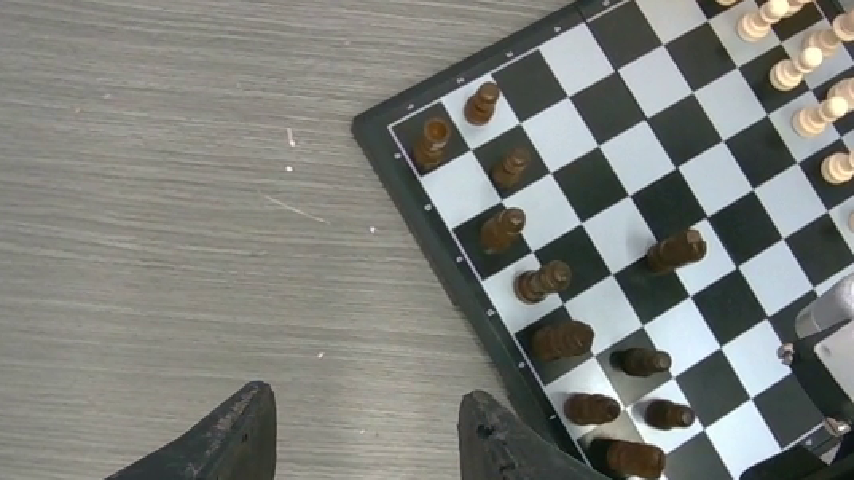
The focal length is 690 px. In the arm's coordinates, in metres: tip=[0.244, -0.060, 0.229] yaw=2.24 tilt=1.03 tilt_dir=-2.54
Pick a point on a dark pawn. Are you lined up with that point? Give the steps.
Dark pawn: at (682, 249)
Going straight down, the gripper lands at: (328, 414)
Error right in the picture ≈ 0.171 m
Error up in the picture ≈ 0.079 m
Picture right, in the arm's axes = (cos(yaw), sin(yaw)) = (cos(2.24), sin(2.24)) = (-0.620, 0.784)
Picture up, in the arm's axes = (-sin(yaw), cos(yaw)) = (-0.784, -0.620)
Move = error right × picture right + error up × picture up = 0.171 × (-0.620, 0.784) + 0.079 × (-0.784, -0.620) = (-0.168, 0.085) m
Goal = tip + move = (0.244, -0.060) + (-0.168, 0.085) = (0.076, 0.025) m
Distance to move = √((-0.168)² + 0.085²) = 0.188 m
Lined up (within 0.02 m)? 0.188 ≥ 0.02, so no
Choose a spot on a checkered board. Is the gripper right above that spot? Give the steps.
Checkered board: at (641, 106)
Going straight down, the gripper lands at: (328, 414)
Error right in the picture ≈ 0.169 m
Error up in the picture ≈ 0.166 m
Picture right, in the arm's axes = (cos(yaw), sin(yaw)) = (cos(2.24), sin(2.24)) = (-0.620, 0.784)
Picture up, in the arm's axes = (-sin(yaw), cos(yaw)) = (-0.784, -0.620)
Move = error right × picture right + error up × picture up = 0.169 × (-0.620, 0.784) + 0.166 × (-0.784, -0.620) = (-0.235, 0.030) m
Goal = tip + move = (0.244, -0.060) + (-0.235, 0.030) = (0.009, -0.030) m
Distance to move = √((-0.235)² + 0.030²) = 0.237 m
Lined up (within 0.02 m)? 0.237 ≥ 0.02, so no
